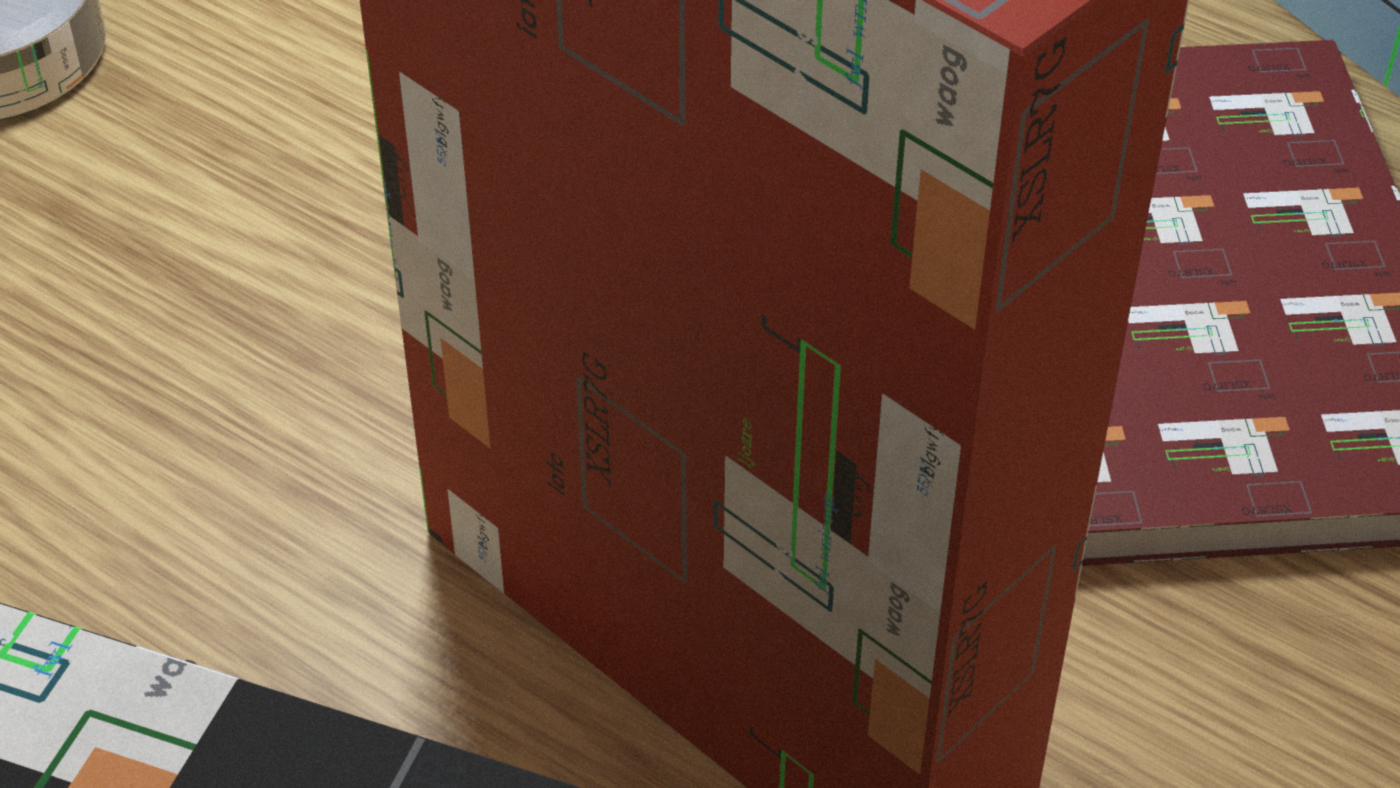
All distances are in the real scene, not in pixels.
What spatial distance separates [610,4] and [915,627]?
0.16 meters

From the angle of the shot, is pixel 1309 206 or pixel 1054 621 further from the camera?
pixel 1309 206

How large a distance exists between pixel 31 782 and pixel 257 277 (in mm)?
389

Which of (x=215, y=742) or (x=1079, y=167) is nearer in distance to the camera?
(x=215, y=742)

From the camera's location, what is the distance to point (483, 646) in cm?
67.4

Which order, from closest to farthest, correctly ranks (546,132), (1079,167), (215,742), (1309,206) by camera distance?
1. (215,742)
2. (1079,167)
3. (546,132)
4. (1309,206)

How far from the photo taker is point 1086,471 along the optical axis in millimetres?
536

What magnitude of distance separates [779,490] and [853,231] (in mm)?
93

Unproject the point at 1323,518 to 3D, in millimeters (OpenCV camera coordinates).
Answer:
(182, 36, 687)

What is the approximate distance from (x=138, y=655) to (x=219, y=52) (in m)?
0.47

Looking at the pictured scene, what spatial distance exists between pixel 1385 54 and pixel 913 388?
1.396 ft

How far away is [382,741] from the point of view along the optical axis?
411 millimetres

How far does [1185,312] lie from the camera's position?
74.5 centimetres

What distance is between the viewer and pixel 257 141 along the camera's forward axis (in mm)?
825

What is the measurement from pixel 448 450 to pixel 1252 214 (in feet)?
0.94

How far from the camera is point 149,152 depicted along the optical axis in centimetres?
82.0

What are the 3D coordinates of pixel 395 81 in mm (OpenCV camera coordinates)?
(-73, -75, 568)

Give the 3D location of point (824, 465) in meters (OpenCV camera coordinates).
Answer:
(0.028, 0.016, 0.523)

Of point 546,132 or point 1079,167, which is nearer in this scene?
point 1079,167

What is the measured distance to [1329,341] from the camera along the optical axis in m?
0.74

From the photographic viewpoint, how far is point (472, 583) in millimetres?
690

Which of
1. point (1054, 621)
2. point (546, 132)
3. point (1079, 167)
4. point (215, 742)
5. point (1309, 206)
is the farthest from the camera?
point (1309, 206)

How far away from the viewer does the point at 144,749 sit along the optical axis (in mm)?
410
